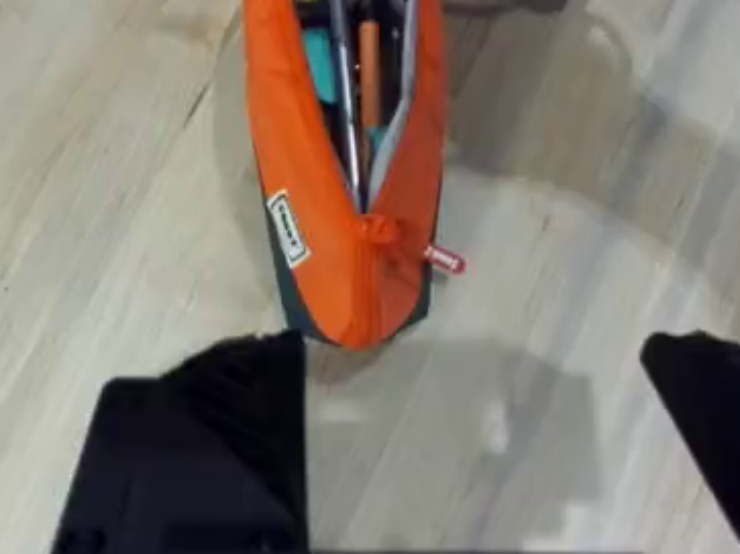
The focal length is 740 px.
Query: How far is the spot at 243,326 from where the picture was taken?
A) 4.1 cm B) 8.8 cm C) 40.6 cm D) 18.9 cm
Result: C)
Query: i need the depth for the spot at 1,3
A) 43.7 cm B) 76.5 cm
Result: A)
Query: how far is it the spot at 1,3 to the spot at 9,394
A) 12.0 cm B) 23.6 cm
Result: B)
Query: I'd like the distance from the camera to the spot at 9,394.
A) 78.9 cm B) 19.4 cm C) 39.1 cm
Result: C)
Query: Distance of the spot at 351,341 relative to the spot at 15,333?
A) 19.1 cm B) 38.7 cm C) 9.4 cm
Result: A)
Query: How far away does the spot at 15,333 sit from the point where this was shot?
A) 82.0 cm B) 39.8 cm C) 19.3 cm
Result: B)
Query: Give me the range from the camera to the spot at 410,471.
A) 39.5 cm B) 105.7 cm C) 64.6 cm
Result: A)
